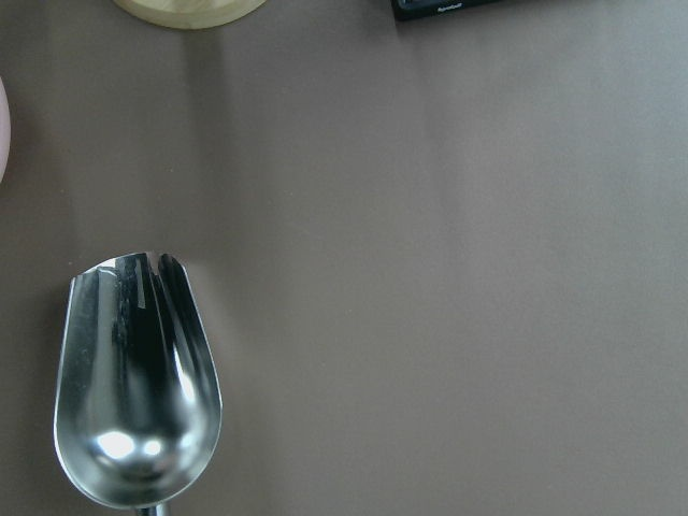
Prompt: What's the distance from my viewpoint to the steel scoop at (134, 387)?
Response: 30.4 centimetres

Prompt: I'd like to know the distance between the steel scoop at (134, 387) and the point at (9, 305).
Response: 10.3 centimetres

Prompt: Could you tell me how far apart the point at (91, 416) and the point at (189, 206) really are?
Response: 14.0 centimetres

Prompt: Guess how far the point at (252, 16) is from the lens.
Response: 32.6 centimetres

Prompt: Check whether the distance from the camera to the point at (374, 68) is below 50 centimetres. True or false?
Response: true

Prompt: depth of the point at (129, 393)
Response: 30.3 centimetres

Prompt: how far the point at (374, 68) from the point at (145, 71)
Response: 15.0 centimetres

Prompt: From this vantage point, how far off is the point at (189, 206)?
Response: 32.5 centimetres

